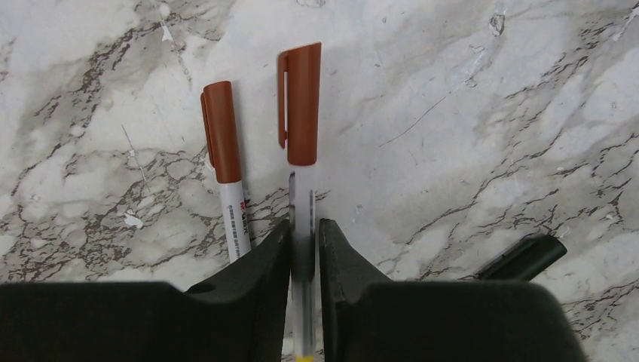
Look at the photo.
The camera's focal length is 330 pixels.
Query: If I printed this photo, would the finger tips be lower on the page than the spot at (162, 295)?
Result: no
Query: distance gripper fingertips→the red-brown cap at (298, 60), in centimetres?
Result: 7.1
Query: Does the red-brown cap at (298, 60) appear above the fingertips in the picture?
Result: yes
